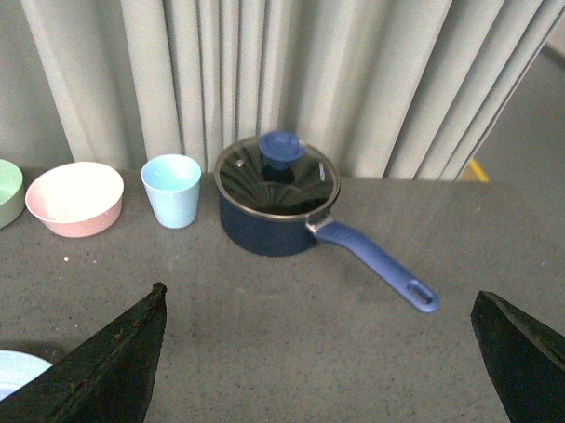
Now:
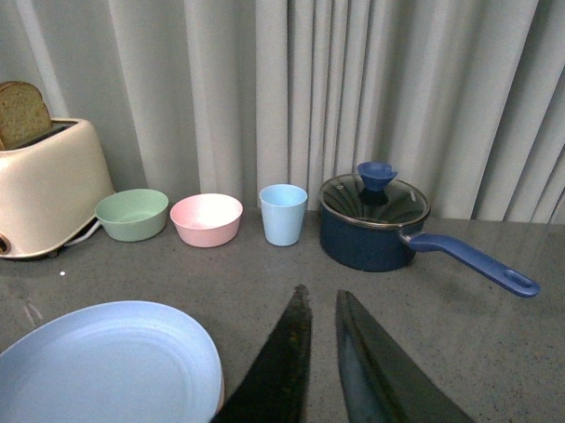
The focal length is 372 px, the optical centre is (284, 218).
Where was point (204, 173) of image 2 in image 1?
[72, 136]
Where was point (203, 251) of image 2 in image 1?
[77, 243]
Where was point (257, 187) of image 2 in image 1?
[144, 146]
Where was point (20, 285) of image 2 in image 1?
out of view
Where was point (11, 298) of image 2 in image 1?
out of view
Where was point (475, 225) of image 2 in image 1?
[386, 186]
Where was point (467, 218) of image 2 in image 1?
[380, 176]
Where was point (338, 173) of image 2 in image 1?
[240, 135]
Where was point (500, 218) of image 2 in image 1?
[410, 177]
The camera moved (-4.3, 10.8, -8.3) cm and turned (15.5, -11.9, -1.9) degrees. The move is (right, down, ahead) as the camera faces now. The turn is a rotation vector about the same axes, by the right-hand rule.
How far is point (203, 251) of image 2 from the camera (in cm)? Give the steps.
Same point in image 1: (77, 243)
Lens distortion: small
Without the rotation = (77, 243) rotated by (-15.5, 11.9, 1.9) degrees = (159, 336)
Shift in y = 336 - 251 = 85 px
Pixels from centre = 336 - 218 = 118 px
Depth = (focal length * move down - pixels from centre * move ahead) / shift = (372 * 10.8 - 118 * (-8.3)) / 85 = (4017.6 - (-979.4)) / 85 = 4997 / 85 = 58.8 cm
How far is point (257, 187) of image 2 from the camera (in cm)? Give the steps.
Same point in image 1: (144, 146)
Lens distortion: small
Without the rotation = (144, 146) rotated by (-15.5, 11.9, 1.9) degrees = (229, 246)
Shift in y = 246 - 187 = 59 px
Pixels from centre = 246 - 218 = 28 px
Depth = (focal length * move down - pixels from centre * move ahead) / shift = (372 * 10.8 - 28 * (-8.3)) / 59 = (4017.6 - (-232.4)) / 59 = 4250 / 59 = 72.0 cm
